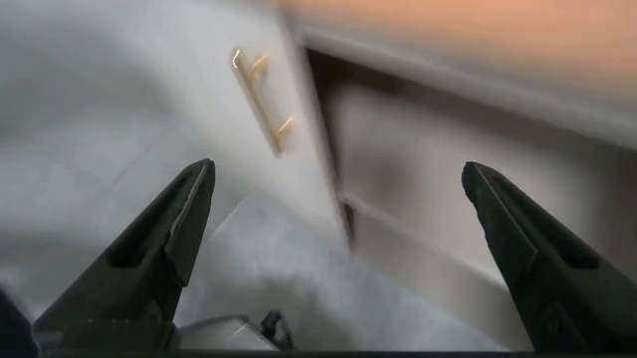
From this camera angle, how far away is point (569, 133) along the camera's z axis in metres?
0.538

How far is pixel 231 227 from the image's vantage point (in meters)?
1.026

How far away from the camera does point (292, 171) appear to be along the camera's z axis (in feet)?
1.725

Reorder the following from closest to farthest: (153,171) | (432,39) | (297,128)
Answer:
(432,39) → (297,128) → (153,171)

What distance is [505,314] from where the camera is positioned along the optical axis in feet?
2.114

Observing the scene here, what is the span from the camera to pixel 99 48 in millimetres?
547

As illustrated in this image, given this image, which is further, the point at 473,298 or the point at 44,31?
the point at 473,298

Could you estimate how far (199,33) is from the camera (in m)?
0.332

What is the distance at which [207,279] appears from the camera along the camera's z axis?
951 mm

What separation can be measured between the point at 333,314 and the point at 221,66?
0.680 meters

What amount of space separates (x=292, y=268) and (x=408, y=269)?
341 millimetres

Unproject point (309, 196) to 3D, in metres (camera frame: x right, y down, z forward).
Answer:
(-0.015, 0.030, 0.575)

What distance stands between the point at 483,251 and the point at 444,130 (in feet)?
0.729

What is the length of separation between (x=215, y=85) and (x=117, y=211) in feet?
1.544

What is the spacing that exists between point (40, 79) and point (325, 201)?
1.584ft

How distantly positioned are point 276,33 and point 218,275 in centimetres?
83.4

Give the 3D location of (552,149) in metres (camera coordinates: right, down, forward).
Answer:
(0.378, -0.048, 0.526)

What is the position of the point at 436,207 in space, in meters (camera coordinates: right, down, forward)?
(0.181, 0.043, 0.501)

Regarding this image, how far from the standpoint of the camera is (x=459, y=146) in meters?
0.556

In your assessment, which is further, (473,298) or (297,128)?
(473,298)

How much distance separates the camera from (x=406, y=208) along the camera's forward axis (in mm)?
507

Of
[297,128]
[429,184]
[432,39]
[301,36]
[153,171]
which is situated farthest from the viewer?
[153,171]
